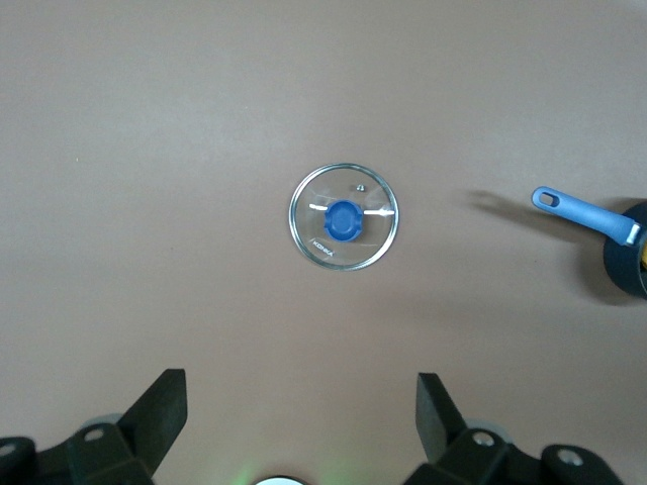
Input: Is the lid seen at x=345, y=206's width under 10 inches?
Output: Yes.
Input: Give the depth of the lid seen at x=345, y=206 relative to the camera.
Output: 57.5 centimeters.
